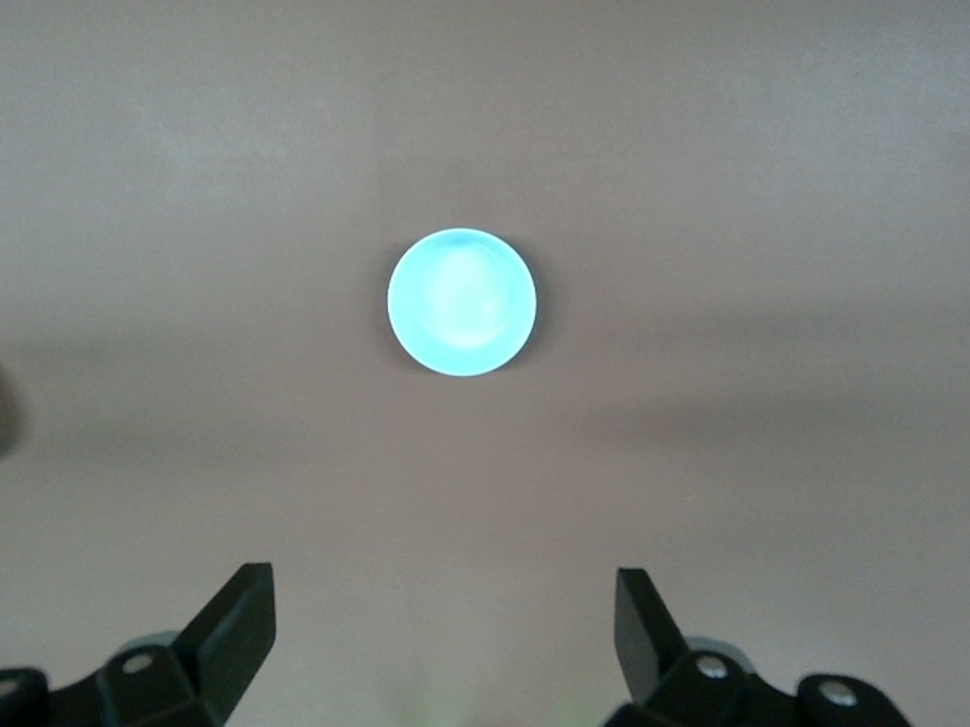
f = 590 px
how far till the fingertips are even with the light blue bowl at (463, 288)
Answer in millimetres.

361 millimetres

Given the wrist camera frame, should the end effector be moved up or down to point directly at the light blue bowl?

up

